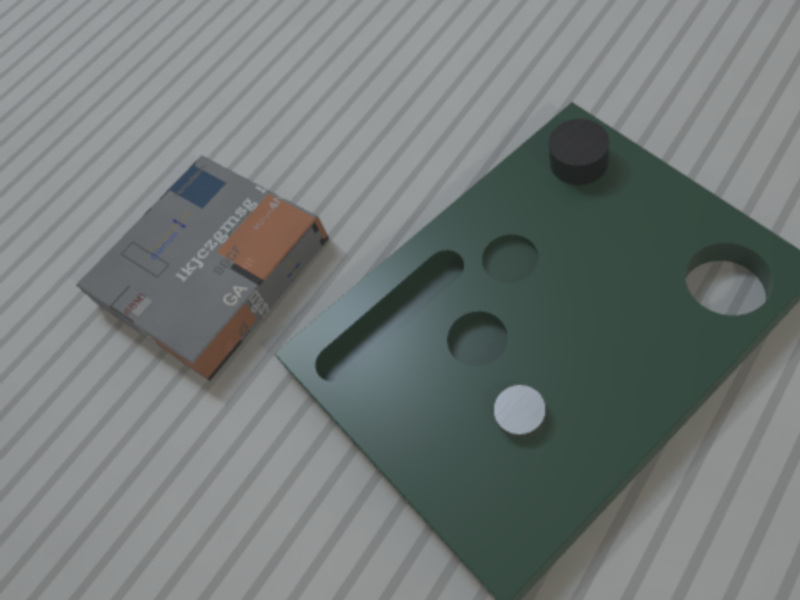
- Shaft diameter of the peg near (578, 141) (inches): 1.1
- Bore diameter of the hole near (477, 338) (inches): 1.1
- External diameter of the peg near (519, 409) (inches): 0.8
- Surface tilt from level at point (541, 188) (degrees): 0
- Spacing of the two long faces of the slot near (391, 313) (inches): 0.7
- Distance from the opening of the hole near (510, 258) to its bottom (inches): 0.2
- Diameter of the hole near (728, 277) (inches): 1.5
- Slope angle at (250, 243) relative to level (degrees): 0
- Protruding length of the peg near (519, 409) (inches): 0.3
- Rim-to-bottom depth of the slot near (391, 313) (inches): 0.4
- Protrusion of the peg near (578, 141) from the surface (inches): 0.6
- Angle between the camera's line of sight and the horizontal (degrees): 59
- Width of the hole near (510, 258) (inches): 1.1
